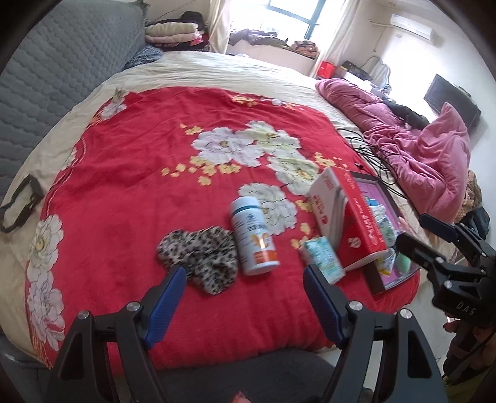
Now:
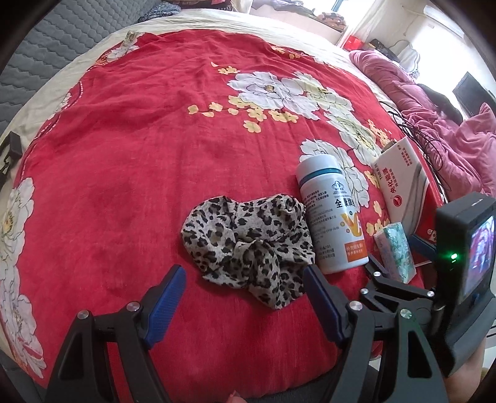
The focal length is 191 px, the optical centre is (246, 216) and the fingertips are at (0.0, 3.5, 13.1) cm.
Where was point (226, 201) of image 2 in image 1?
[182, 232]
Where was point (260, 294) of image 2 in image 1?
[199, 283]
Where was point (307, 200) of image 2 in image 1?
[234, 227]
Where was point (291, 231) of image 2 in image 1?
[219, 247]
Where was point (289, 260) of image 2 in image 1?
[216, 264]
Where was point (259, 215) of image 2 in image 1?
[199, 239]
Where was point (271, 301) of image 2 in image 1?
[205, 286]
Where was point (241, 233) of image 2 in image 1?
[189, 249]
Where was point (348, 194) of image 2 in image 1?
[260, 221]
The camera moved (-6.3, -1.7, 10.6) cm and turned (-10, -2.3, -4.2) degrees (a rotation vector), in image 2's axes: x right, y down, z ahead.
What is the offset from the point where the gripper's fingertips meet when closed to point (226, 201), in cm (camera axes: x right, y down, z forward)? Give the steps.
Same point in image 1: (182, 232)
Lens distortion: too large to triangulate
Estimated depth ~ 15.0 cm
Right of the camera = (x - centre x) * depth / focal length = (226 - 246) * 15.0 / 191 = -1.6 cm
Down from the camera = (y - centre y) * depth / focal length = (201 - 216) * 15.0 / 191 = -1.2 cm
Offset = (right, down, depth) - fingertips = (-1.6, -1.2, 15.0) - (0.0, 3.5, 13.1) = (-1.6, -4.7, 1.9) cm
If I closed now, would that point be between the fingertips? no
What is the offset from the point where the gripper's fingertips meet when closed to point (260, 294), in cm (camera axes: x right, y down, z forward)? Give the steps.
Same point in image 1: (199, 283)
Lens distortion: too large to triangulate
Estimated depth ~ 12.6 cm
Right of the camera ~ 1.0 cm
Down from the camera ~ 5.4 cm
Offset = (right, down, depth) - fingertips = (1.0, 5.4, 12.6) - (0.0, 3.5, 13.1) = (1.0, 1.9, -0.5) cm
If I closed now, would that point be between the fingertips? maybe
